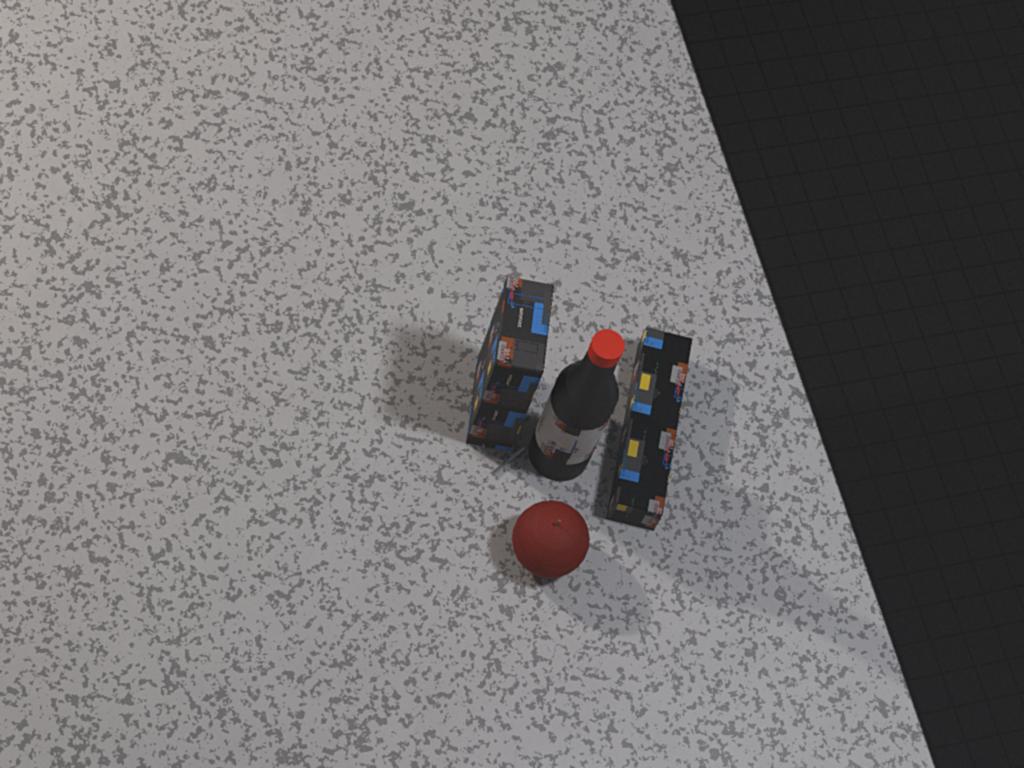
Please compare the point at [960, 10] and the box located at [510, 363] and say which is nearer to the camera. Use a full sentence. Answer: Comparing the point at [960, 10] with the box located at [510, 363], the nearer to the camera is the box located at [510, 363].
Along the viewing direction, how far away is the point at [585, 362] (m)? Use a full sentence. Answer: The camera sees the point at [585, 362] at a depth of 2.28 meters.
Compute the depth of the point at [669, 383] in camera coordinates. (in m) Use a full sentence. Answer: Along the camera's viewing axis, the point at [669, 383] is 2.47 meters out.
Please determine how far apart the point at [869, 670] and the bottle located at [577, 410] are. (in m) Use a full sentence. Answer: The estimated distance from the bottle located at [577, 410] to the point at [869, 670] is 0.39 meters.
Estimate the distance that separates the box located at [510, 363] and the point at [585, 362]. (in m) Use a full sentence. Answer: Taking depth into account, the box located at [510, 363] and the point at [585, 362] are 0.07 meters apart.
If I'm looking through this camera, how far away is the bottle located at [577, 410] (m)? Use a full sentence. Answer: Looking through the camera, the bottle located at [577, 410] is about 2.32 meters away.
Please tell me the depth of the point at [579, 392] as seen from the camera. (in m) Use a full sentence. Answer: In camera coordinates, the point at [579, 392] has a depth of 2.31 meters.
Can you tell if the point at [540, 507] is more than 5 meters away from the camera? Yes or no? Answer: no
